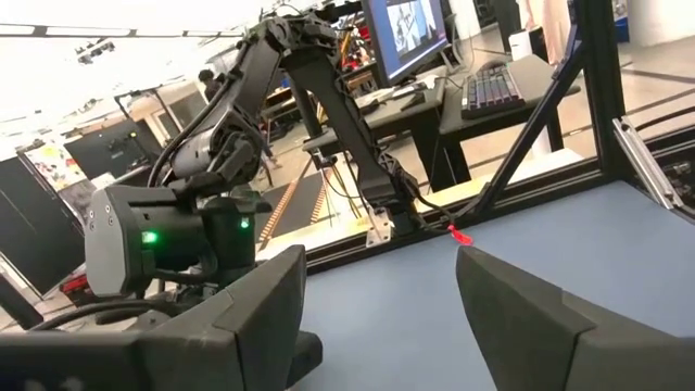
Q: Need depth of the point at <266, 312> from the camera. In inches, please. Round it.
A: Roughly 3 inches
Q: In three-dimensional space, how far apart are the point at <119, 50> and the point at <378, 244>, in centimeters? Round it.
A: Roughly 462 centimeters
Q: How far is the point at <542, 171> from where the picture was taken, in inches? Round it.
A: Roughly 26 inches
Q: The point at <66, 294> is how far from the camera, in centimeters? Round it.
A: Roughly 334 centimeters
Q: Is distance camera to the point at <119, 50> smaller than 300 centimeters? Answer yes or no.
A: No
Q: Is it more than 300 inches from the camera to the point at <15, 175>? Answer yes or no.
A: No
